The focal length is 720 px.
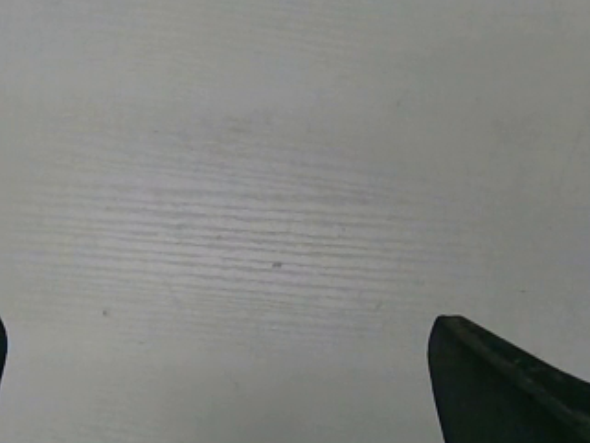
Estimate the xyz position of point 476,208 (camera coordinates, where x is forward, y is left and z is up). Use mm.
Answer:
(307, -76, 5)

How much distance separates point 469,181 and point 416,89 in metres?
0.045

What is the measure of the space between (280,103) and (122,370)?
130mm

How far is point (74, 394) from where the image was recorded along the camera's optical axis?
286 millimetres

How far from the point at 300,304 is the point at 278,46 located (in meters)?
0.111

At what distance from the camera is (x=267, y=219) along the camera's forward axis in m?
0.301

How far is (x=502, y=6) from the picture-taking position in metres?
0.321

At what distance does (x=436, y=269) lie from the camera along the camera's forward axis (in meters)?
0.302

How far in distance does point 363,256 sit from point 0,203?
0.154m

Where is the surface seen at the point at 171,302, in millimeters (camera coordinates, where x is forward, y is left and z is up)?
(294, 51, -34)

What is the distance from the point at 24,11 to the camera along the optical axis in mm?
309

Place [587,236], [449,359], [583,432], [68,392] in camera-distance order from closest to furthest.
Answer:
[583,432], [449,359], [68,392], [587,236]

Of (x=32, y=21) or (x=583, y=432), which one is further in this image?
(x=32, y=21)

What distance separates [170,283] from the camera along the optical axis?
29.5 centimetres

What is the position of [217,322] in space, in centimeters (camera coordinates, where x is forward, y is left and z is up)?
(29.4, 3.2, -4.2)

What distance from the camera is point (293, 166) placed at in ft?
1.002

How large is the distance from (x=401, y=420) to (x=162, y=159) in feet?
0.480

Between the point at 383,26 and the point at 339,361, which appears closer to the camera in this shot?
the point at 339,361

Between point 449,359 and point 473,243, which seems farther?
point 473,243

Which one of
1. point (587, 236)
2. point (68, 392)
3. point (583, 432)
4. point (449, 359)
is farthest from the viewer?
point (587, 236)

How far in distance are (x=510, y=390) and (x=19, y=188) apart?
0.801ft

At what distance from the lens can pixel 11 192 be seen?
0.297 metres

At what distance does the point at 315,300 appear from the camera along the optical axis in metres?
0.298
